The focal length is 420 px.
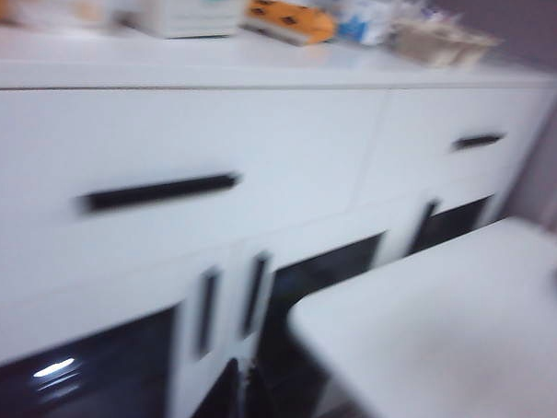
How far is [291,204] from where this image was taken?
51.9cm

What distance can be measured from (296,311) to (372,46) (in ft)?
1.321

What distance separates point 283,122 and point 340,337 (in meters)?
0.302

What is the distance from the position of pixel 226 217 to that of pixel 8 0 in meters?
0.266

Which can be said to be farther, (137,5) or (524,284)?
(524,284)

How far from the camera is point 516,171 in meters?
0.935

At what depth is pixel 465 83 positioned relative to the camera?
0.607 m

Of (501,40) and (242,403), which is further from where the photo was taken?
(501,40)

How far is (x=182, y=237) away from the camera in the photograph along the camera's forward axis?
0.440m

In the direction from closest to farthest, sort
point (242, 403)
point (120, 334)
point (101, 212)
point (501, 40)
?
point (242, 403) → point (101, 212) → point (120, 334) → point (501, 40)

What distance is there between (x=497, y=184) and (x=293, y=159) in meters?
0.630

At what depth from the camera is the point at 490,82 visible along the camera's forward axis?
2.132 ft

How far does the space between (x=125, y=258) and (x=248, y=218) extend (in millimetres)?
141

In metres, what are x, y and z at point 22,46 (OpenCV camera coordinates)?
(-0.180, -0.115, 0.296)

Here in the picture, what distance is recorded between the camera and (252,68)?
381 mm

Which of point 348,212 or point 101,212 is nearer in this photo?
point 101,212

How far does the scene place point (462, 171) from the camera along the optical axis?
767 mm

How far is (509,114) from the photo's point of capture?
753 mm

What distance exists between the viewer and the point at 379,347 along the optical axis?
563 millimetres

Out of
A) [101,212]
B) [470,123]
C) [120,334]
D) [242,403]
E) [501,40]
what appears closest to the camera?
[242,403]

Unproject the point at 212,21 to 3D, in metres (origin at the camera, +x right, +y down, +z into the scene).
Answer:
(-0.067, -0.189, 0.423)

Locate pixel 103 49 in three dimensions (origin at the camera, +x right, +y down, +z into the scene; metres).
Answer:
(-0.137, -0.125, 0.330)

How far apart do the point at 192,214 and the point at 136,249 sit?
0.210 ft
